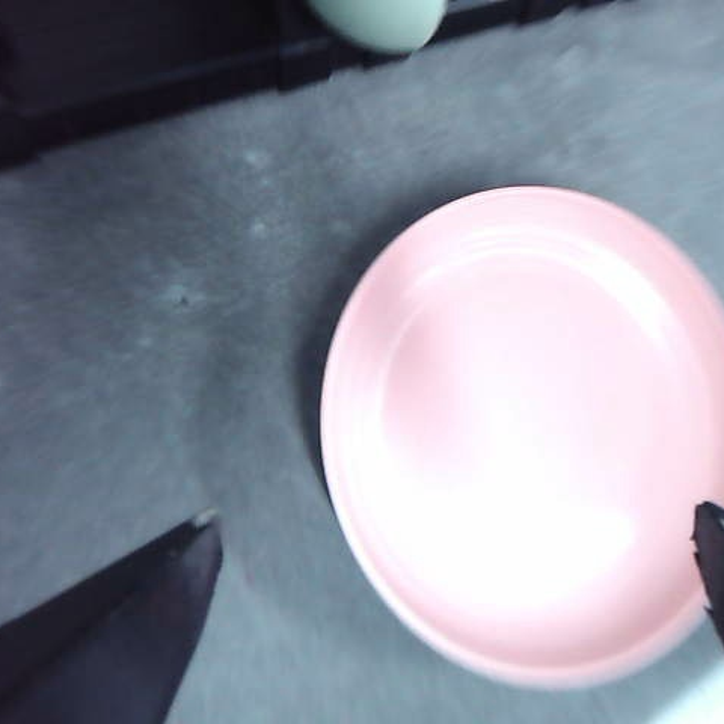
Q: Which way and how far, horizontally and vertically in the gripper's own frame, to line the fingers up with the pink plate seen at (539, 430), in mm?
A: 35 mm right, 66 mm down.
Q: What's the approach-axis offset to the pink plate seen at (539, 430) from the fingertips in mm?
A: 174 mm.
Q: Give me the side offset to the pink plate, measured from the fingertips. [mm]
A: 35 mm right.
